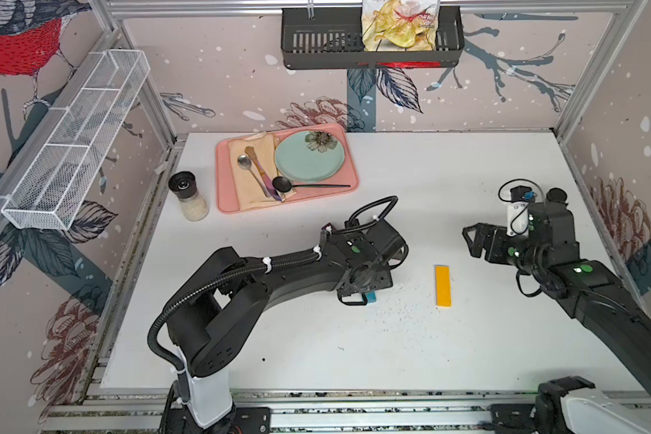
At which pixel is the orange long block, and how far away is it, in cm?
(444, 276), 94.3 cm
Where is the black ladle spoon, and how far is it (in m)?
(279, 184), 1.087 m
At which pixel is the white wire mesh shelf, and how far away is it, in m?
(46, 192), 0.709 m
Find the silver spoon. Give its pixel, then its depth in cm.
(244, 161), 114.2 cm
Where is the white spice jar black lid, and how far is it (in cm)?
(193, 204), 101.2 cm
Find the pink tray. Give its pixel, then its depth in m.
(346, 177), 1.122 m
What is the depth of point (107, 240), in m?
0.968
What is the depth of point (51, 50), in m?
0.801
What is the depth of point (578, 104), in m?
1.172
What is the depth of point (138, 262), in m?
0.999
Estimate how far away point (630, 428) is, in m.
0.524
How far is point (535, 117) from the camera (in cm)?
122.2
